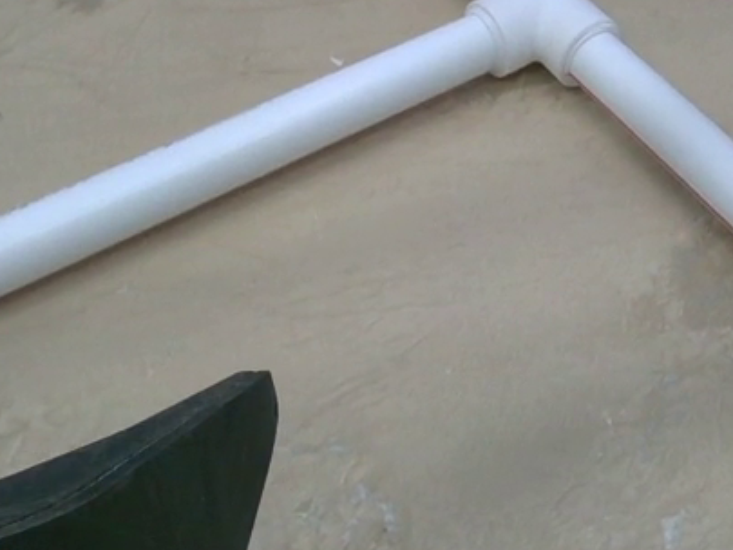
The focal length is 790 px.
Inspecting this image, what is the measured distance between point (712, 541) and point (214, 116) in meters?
0.259

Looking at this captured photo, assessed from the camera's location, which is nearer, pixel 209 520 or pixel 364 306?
pixel 209 520

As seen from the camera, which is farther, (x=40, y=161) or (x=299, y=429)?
(x=40, y=161)

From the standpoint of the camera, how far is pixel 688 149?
28.1 cm

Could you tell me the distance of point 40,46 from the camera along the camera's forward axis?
0.394m

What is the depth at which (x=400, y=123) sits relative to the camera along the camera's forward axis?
33.9cm

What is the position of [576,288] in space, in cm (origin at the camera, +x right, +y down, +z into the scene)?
(7.7, 0.5, 28.2)

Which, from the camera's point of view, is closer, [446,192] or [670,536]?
[670,536]

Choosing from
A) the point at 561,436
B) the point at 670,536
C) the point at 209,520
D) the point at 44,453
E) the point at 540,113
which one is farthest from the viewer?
the point at 540,113

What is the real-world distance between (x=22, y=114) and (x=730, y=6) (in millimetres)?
330

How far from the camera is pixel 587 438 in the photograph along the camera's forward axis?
0.820ft

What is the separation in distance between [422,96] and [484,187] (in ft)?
0.153

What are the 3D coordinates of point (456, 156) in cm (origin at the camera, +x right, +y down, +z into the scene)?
(3.8, -4.9, 32.5)

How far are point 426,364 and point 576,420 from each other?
55 millimetres

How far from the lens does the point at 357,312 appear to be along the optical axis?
0.949ft

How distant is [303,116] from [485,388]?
0.416ft

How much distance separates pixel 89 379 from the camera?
0.289 meters

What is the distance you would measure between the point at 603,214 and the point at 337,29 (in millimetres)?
161

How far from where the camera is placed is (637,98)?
0.296 metres

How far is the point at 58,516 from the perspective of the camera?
82mm

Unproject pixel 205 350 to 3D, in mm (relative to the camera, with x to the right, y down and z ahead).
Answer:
(-54, 26, 289)

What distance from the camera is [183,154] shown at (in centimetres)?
30.3

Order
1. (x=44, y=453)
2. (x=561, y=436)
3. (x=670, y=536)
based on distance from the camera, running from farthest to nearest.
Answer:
(x=44, y=453)
(x=561, y=436)
(x=670, y=536)
